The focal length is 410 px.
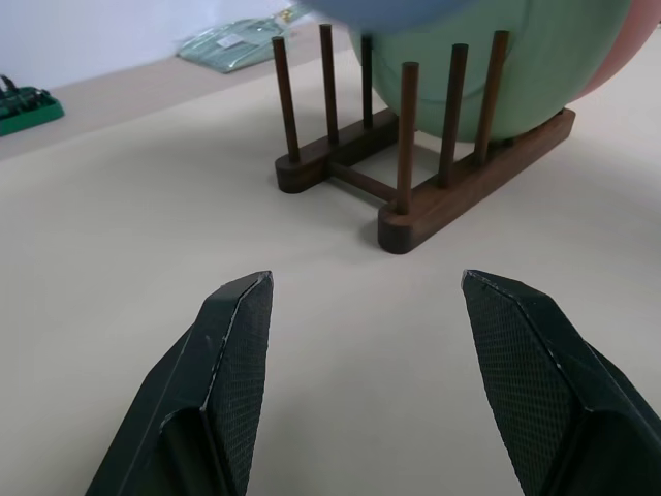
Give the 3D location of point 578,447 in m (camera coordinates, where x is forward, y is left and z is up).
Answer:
(0.061, -0.037, -0.030)

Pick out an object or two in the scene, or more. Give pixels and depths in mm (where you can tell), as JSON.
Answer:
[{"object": "small clear packet", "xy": [232, 38]}, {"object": "green plate", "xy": [484, 83], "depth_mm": 235}]

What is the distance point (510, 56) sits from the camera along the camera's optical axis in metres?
0.22

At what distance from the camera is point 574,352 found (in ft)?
0.21

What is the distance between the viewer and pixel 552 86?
21.9 cm

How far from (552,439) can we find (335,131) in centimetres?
25.9

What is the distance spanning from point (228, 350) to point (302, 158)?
0.749 feet

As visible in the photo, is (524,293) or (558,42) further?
(558,42)

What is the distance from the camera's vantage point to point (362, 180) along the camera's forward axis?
265 millimetres

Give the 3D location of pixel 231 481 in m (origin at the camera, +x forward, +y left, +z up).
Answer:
(0.066, 0.016, -0.038)

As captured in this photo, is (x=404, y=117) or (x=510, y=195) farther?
(x=510, y=195)

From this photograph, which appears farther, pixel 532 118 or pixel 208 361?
pixel 532 118

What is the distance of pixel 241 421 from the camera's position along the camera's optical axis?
7.2 centimetres

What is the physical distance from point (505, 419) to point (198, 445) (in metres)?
0.06

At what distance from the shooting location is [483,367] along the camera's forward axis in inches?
3.73

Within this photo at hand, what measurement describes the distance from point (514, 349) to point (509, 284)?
0.02 meters

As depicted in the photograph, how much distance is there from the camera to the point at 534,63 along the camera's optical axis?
214 millimetres

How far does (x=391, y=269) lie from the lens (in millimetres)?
217
